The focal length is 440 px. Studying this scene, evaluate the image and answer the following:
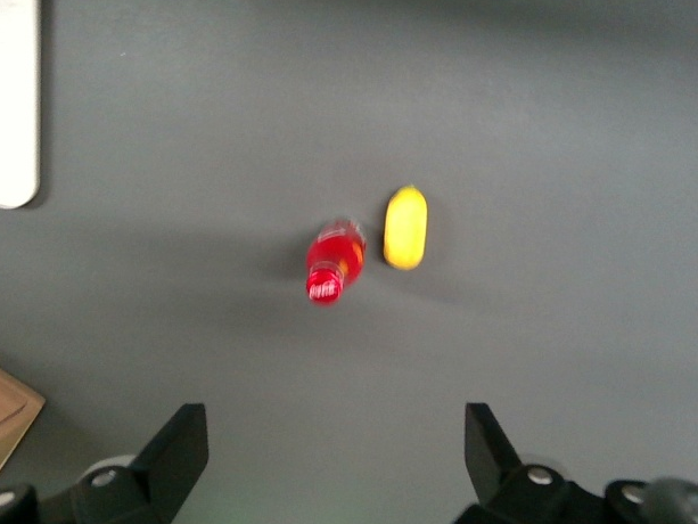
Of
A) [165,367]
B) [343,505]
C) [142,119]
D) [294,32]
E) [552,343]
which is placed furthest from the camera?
[343,505]

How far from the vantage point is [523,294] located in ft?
1.66

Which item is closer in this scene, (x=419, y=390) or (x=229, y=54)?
(x=229, y=54)

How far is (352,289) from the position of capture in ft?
1.69

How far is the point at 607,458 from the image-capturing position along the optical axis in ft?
1.82

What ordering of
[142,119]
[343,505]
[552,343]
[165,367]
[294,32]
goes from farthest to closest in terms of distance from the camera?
[343,505] → [165,367] → [552,343] → [142,119] → [294,32]

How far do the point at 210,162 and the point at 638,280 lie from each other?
19.86 inches

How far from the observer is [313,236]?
50.2 centimetres

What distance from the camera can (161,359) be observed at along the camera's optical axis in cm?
55.2

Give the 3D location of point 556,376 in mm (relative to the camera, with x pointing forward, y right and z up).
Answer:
(529, 253, -140)

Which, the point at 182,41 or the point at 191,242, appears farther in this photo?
the point at 191,242

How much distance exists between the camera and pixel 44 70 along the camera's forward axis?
1.556 ft

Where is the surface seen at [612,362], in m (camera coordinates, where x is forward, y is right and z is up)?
(0.521, 0.318, -0.122)

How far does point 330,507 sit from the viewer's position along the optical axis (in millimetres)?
593

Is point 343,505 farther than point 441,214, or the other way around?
point 343,505

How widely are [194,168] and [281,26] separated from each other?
0.18 m

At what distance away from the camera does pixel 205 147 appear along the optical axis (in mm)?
485

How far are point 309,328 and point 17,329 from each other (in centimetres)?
36.9

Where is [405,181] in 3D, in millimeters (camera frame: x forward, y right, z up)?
(481, 62, 88)

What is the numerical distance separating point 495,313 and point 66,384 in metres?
0.55

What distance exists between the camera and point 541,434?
0.55m

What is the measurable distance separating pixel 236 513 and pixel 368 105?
1.835 ft

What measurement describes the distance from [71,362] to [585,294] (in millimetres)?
638
